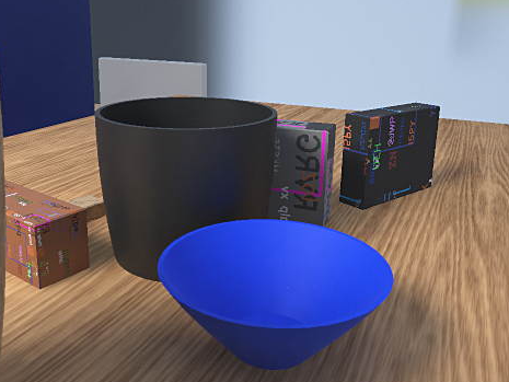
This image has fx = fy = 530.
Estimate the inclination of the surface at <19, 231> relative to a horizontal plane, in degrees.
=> 90 degrees.
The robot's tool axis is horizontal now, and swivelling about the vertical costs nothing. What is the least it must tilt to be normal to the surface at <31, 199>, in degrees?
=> 90 degrees.
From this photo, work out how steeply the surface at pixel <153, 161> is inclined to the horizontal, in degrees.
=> 88 degrees.
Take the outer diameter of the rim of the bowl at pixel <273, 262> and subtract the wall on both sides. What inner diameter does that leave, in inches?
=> 3.6 in.
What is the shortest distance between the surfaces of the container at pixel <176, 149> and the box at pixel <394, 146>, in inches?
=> 3.4 in.
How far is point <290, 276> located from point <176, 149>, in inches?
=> 3.2 in.
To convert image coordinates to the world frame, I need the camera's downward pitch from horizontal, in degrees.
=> 19 degrees.
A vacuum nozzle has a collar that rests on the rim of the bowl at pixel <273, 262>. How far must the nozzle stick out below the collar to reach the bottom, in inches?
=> 1.4 in.
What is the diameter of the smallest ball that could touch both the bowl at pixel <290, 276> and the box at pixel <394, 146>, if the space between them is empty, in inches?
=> 5.2 in.
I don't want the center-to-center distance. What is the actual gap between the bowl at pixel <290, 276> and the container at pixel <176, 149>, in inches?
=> 0.3 in.
